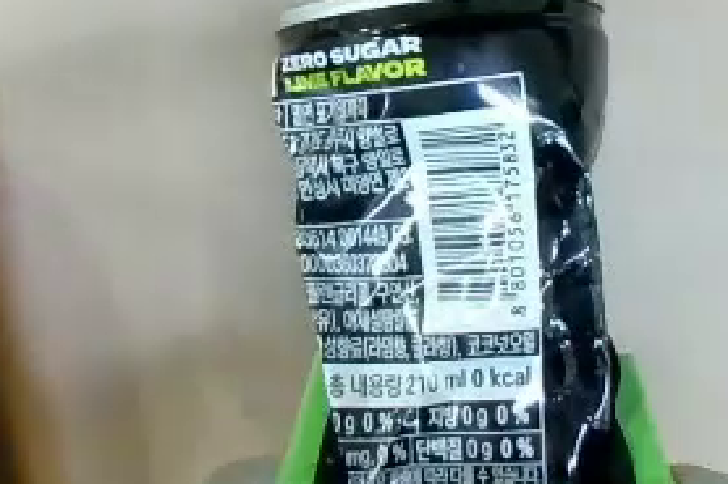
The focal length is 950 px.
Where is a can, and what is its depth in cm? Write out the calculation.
Position in the image: (438, 103)
Edges: (320, 359), (614, 349)
Size in the image = √((614 - 320)² + (359 - 349)²) = 294 px
Real size ≈ 4.2 cm
Distance from the camera = focal length × real size / size in the image = 950 × 4.2 / 294 = 13.6 cm
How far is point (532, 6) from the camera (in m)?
0.13
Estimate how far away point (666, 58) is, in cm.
19.6
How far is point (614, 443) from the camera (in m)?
0.13
